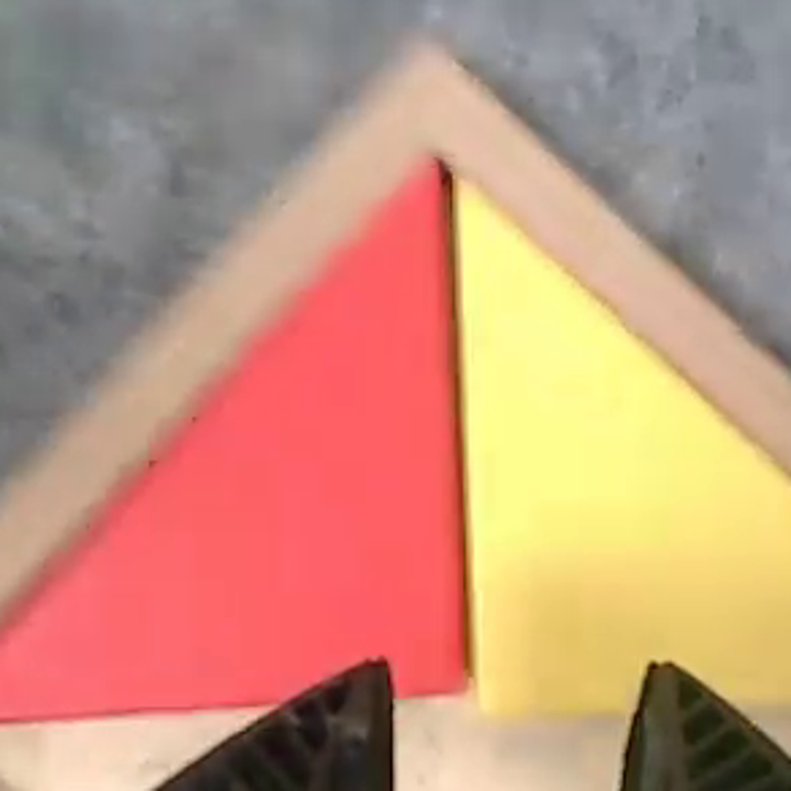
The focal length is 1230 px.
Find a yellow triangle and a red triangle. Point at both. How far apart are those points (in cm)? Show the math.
Yellow triangle: pixel (635, 537), depth ~ 15.9 cm
Red triangle: pixel (280, 551), depth ~ 15.8 cm
Offset across the image ~ 4.6 cm
Depth offset = 15.9 - 15.8 = 0.1 cm
Distance = sqrt(offset across the image**2 + depth offset**2) = sqrt(4.6**2 + 0.1**2) = 4.6 cm
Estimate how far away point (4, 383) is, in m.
0.17
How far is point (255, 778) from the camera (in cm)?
10.6
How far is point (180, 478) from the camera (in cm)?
15.7
